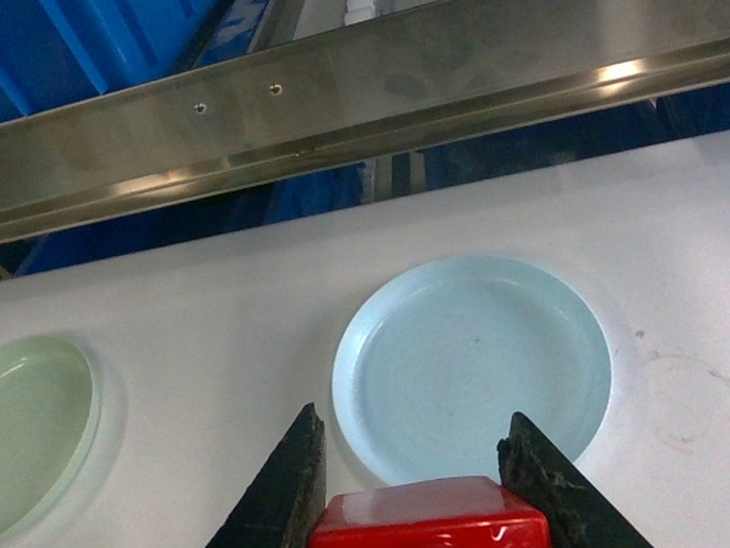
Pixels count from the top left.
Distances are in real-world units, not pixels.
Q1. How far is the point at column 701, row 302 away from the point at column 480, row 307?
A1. Approximately 14.5 cm.

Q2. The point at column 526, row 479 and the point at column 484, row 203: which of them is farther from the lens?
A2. the point at column 484, row 203

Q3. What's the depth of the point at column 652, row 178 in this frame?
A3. Approximately 46.0 cm.

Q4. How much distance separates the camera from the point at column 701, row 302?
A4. About 38.5 cm.

